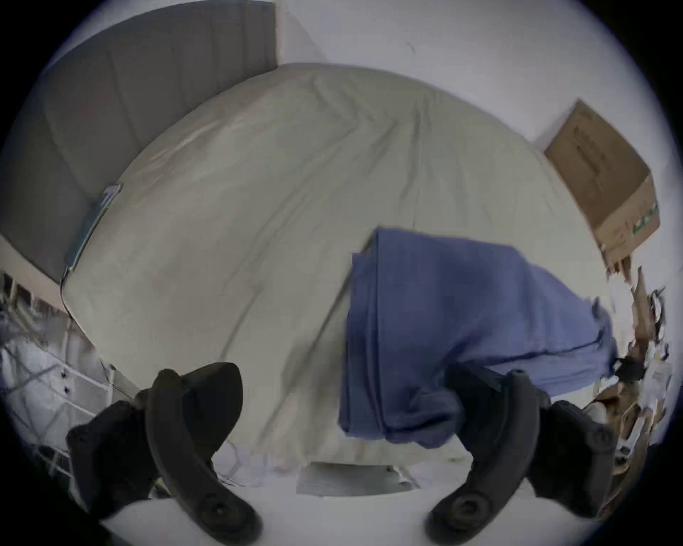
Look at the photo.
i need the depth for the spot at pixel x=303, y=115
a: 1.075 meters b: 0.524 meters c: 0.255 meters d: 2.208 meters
c
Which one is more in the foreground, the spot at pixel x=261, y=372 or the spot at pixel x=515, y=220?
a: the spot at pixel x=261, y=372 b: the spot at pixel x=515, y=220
a
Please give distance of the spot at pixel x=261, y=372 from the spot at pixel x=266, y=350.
0.017 meters
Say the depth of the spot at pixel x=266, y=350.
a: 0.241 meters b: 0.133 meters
b
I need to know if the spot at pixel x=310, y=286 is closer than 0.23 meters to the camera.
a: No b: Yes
b
